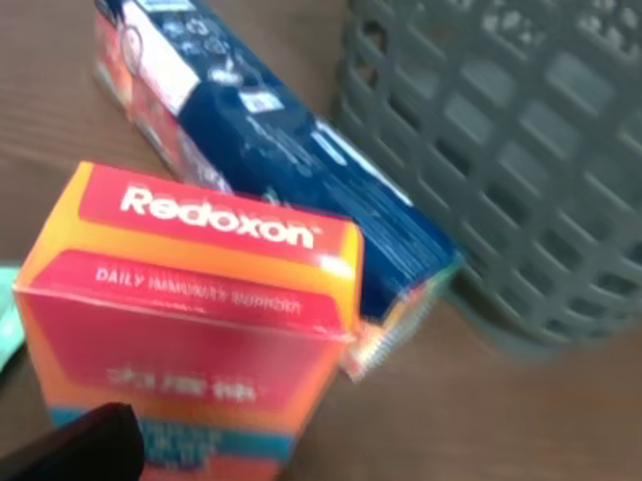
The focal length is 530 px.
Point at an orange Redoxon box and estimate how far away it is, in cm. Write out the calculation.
Pixel: (187, 282)
Endpoints: (21, 311), (329, 380)
Size in the image = sqrt((329 - 21)**2 + (380 - 311)**2) = 316 px
Physical size ~ 6.7 cm
Distance from the camera = focal length * physical size / size in the image = 530 * 6.7 / 316 = 11.2 cm
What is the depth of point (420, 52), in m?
0.247
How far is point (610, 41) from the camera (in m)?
0.182
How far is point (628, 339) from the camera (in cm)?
36.2
